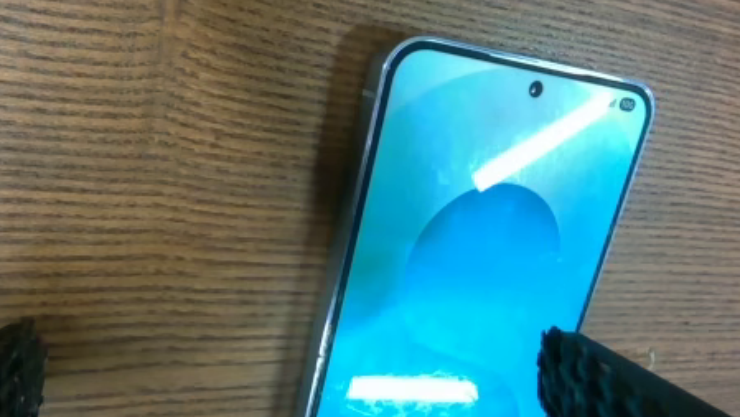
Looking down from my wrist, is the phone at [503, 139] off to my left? no
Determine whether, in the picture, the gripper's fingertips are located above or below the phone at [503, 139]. below
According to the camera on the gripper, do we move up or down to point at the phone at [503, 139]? up
